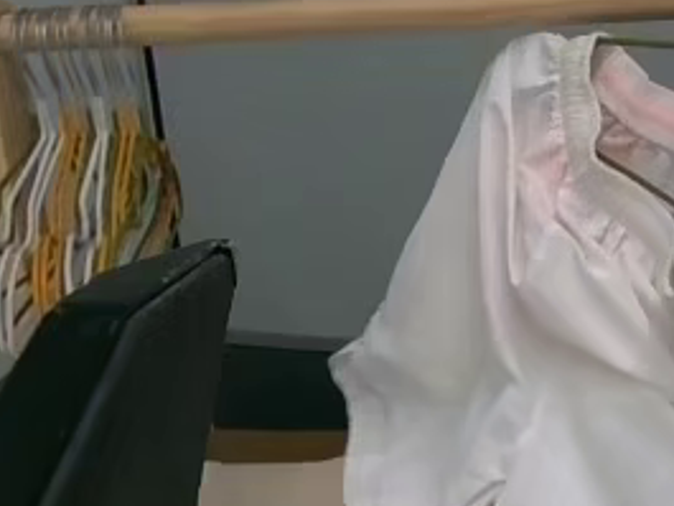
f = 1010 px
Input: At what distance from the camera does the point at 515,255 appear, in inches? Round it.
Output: approximately 23in
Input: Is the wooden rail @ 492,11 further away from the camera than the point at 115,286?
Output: yep
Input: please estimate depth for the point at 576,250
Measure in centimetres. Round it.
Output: approximately 56cm
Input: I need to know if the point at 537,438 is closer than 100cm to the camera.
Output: yep
